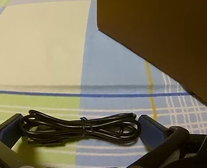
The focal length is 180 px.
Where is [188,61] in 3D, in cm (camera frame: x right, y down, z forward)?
(7.9, -1.9, 16.0)

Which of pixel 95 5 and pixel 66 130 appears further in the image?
pixel 95 5

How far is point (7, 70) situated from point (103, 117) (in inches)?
4.65

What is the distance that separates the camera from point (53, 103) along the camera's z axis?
16.9 centimetres

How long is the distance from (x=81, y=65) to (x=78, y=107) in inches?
1.97

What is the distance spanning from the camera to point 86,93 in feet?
0.58

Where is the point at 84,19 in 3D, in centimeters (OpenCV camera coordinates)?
(-2.5, -8.8, 24.6)

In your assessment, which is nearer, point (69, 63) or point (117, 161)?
point (117, 161)

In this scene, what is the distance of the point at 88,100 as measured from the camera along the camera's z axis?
0.17 meters

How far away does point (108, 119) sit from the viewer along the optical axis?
151mm

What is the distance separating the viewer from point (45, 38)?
8.70 inches

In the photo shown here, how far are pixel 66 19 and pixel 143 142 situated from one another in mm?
187

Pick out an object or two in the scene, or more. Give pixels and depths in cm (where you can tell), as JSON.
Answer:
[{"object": "brown open-top box", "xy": [181, 12], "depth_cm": 13.4}, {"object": "bundled black cable", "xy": [81, 128]}]

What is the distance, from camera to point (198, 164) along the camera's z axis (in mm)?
60

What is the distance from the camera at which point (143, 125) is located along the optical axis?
133 mm

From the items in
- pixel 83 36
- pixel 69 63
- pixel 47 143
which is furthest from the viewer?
pixel 83 36

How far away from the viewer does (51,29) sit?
0.23 metres

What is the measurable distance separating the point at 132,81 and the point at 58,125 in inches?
3.44
